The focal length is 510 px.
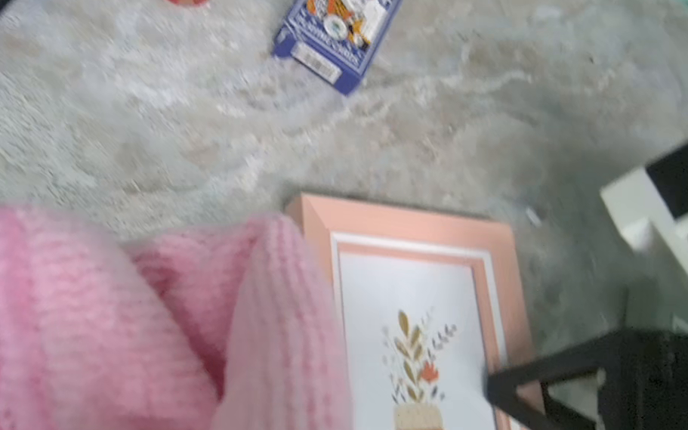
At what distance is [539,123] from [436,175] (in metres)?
0.109

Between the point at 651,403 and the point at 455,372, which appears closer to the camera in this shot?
the point at 651,403

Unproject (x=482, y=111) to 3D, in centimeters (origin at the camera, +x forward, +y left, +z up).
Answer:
(38.6, -9.0, 6.5)

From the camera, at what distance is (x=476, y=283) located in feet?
1.030

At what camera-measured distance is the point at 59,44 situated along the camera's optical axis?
25.5 cm

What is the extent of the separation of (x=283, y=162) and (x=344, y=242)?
0.187 feet

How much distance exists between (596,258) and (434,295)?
14.6 centimetres

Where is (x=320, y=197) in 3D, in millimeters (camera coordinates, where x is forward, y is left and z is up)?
(277, 15, 8)

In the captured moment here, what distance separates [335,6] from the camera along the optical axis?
334 millimetres

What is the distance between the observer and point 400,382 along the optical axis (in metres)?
0.268

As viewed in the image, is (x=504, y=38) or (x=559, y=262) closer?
(x=559, y=262)

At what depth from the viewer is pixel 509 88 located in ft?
1.344

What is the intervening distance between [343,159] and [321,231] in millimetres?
60

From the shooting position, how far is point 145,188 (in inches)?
9.81

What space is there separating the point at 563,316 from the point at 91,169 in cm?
29.5

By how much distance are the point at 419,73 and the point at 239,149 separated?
149 millimetres

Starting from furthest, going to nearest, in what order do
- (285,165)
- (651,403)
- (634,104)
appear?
(634,104)
(285,165)
(651,403)

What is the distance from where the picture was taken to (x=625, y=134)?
453 mm

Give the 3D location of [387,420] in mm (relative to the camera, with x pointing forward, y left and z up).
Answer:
(257, -20, -97)

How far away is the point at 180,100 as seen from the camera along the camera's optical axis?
27.8 centimetres

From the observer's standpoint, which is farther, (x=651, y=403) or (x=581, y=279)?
(x=581, y=279)

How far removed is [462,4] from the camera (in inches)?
16.61

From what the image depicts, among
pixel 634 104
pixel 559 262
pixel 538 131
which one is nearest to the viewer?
pixel 559 262
